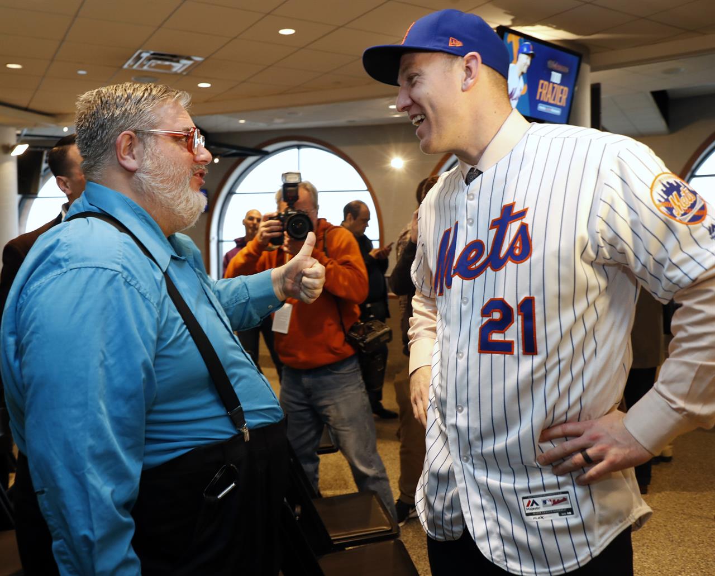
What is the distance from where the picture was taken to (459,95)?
1.28m

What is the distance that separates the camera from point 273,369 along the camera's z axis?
8.73 m

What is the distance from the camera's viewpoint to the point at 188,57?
21.3 feet

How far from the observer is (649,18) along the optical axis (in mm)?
5395

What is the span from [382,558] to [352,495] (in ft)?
1.79

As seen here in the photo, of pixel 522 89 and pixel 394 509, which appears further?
pixel 522 89

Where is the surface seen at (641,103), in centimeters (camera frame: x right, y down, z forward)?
(403, -262, 870)

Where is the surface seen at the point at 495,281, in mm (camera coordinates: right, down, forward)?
(268, -12, 1194)

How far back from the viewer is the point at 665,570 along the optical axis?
2.87m

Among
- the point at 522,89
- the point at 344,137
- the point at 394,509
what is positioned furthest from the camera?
the point at 344,137

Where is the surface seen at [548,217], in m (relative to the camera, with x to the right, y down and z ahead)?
(0.36, -0.13, 1.15)

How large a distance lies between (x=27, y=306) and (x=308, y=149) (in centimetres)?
1106

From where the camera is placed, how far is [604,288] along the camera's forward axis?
1.15 metres

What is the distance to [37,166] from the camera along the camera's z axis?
10.5 m

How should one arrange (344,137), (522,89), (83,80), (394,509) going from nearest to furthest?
(394,509)
(522,89)
(83,80)
(344,137)

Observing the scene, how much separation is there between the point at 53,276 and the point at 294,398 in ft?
6.38

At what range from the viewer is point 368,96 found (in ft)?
25.9

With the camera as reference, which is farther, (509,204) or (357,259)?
(357,259)

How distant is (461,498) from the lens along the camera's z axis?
1.23 m

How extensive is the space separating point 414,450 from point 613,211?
247 cm

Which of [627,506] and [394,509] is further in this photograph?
[394,509]

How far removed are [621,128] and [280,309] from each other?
8.76 metres

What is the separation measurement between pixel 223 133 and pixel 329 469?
9.01m
